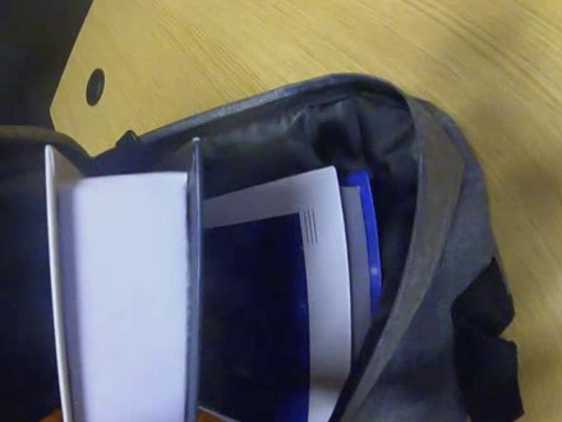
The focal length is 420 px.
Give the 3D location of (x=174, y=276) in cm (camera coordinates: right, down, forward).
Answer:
(-2.6, 1.8, 9.7)

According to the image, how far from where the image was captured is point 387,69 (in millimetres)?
213

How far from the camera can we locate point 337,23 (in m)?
0.232

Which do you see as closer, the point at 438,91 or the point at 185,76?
the point at 438,91

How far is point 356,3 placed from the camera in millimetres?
222

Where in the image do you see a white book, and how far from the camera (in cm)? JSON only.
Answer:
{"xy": [124, 339], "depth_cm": 9.1}

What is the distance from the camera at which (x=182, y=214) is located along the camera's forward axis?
0.100 meters

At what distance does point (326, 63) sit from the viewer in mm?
240

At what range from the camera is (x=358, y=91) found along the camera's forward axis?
8.17 inches

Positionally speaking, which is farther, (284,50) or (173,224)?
(284,50)

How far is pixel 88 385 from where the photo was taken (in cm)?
8.6

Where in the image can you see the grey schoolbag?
(418, 339)

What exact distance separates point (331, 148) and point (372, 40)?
8.0 centimetres

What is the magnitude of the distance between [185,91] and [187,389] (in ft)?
0.974

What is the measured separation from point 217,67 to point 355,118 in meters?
0.148

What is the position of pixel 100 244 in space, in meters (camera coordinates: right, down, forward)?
(-0.044, 0.009, 0.093)

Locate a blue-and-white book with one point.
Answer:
(277, 313)

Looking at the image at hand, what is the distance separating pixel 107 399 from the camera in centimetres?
8.7

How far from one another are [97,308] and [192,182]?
0.043 meters

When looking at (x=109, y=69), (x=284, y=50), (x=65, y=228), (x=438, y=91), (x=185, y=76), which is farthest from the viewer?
(x=109, y=69)
